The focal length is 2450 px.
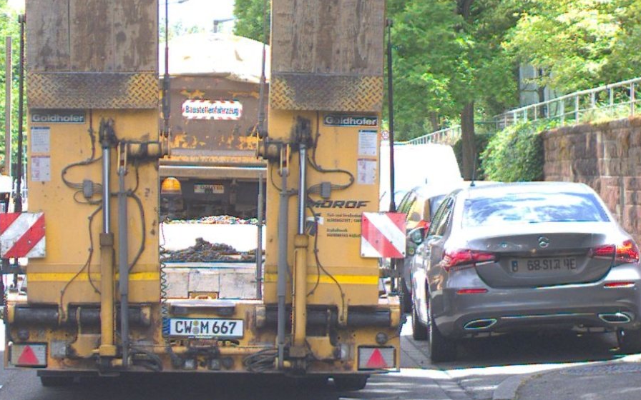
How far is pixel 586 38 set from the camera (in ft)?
114

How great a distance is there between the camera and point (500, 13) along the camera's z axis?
46929 mm

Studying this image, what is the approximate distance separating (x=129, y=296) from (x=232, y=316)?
0.69 metres

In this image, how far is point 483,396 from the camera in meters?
17.5

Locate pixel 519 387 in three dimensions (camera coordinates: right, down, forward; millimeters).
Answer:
(1448, 1354, 17838)

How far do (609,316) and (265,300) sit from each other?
14.7ft

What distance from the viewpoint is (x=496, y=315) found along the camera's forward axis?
19315 mm

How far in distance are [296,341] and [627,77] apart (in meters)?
19.9

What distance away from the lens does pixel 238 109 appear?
1034 inches

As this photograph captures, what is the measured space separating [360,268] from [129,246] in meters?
1.44

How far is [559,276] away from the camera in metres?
19.4

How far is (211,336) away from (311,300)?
70cm

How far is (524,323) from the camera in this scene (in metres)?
19.3

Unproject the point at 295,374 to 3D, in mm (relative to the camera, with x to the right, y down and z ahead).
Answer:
(-156, 1076, 15180)

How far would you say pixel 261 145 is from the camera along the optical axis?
86.2 feet

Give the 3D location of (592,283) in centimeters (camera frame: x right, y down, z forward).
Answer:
(214, 66, 1932)

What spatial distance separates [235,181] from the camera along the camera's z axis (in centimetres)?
2674
